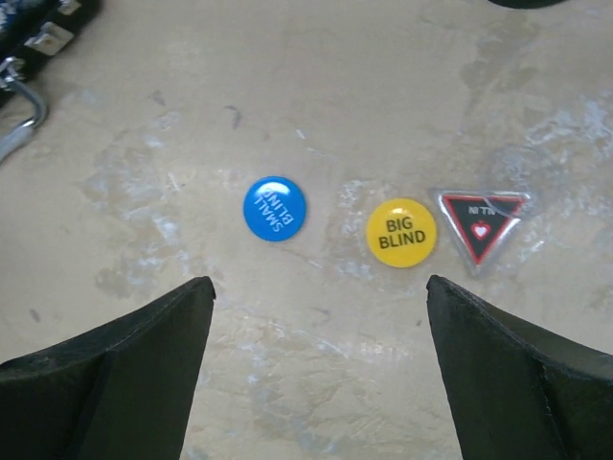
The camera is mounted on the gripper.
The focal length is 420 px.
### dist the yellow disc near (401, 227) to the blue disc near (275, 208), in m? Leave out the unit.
0.096

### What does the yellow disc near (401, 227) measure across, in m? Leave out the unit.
0.049

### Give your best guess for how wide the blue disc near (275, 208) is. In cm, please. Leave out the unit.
5.0

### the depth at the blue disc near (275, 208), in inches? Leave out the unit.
12.6

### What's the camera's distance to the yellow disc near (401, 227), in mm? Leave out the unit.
299

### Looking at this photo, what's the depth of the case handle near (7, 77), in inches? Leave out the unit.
13.2

